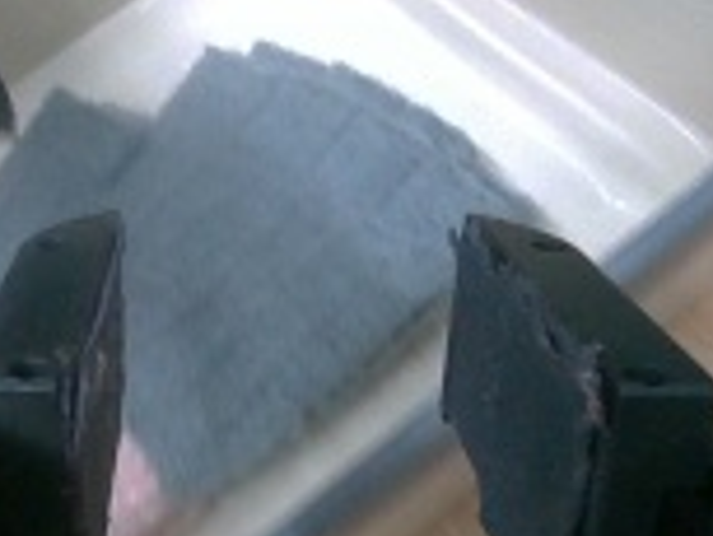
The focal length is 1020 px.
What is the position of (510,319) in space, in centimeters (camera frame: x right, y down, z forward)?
(1.3, 0.4, 9.2)

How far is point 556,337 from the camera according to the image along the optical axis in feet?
0.275

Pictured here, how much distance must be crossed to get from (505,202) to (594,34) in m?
0.059

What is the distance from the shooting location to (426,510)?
213 mm

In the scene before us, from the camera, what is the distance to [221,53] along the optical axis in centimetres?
26.4

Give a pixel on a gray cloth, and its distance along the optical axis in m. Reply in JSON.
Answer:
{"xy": [300, 230], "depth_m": 0.234}

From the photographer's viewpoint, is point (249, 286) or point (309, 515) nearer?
point (309, 515)

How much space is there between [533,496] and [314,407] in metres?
0.138

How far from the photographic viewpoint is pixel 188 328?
0.727 ft

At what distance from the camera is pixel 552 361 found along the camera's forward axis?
0.273 feet

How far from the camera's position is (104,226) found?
9.6 cm

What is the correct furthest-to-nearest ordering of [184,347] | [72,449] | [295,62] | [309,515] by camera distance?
[295,62] → [184,347] → [309,515] → [72,449]

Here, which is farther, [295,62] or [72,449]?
[295,62]

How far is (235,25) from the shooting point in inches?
11.57

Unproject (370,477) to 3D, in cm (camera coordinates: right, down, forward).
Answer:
(0.1, 2.9, 14.3)

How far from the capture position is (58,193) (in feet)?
0.783

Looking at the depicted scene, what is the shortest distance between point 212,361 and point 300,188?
48mm

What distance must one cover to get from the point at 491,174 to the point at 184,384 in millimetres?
87
